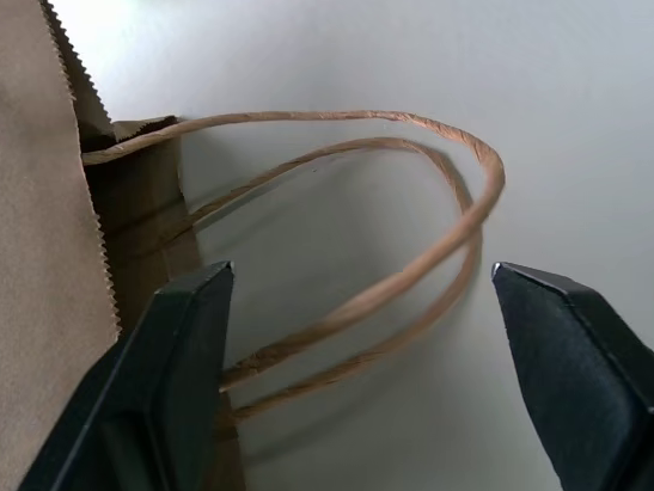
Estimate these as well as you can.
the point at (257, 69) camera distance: 187 millimeters
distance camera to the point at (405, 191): 148 millimeters
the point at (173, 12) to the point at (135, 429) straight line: 209 millimeters
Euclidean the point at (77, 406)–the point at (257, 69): 155 millimeters
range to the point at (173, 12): 216 millimeters
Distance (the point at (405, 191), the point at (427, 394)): 62 millimeters
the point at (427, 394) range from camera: 122 millimeters
